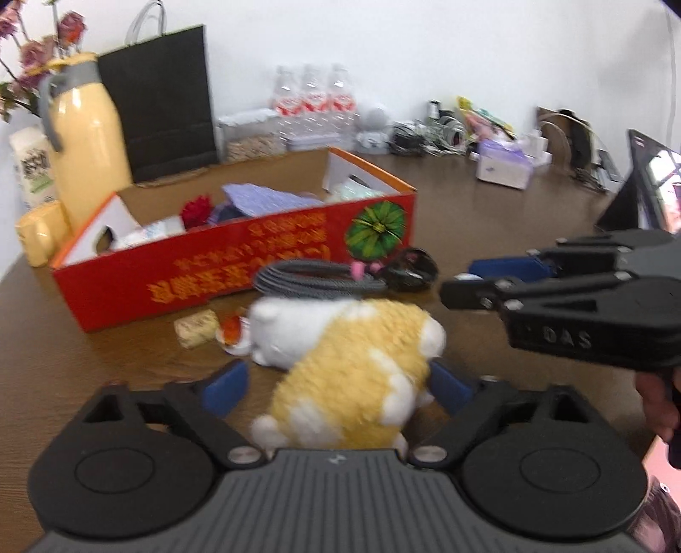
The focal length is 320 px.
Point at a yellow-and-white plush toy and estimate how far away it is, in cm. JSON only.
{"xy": [351, 394], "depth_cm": 10.5}
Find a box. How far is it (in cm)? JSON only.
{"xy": [505, 166], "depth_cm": 50.7}
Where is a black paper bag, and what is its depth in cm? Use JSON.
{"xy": [154, 81], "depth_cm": 43.2}
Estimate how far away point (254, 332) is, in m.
0.188
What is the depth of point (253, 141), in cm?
54.9
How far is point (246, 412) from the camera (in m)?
0.173
